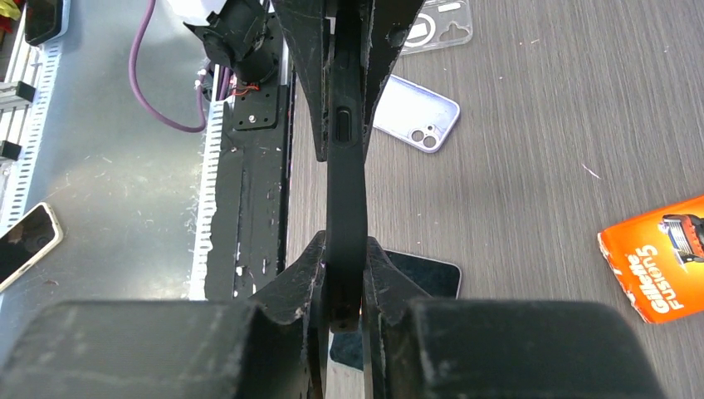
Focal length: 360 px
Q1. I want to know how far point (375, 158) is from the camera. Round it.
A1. 48 centimetres

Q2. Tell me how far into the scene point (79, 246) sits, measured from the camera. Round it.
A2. 55 centimetres

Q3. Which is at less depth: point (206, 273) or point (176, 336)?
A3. point (176, 336)

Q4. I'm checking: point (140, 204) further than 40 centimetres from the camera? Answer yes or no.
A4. yes

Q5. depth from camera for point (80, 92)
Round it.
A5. 63 centimetres

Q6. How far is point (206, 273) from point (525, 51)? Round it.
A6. 52 centimetres

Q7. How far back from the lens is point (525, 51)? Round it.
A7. 47 centimetres

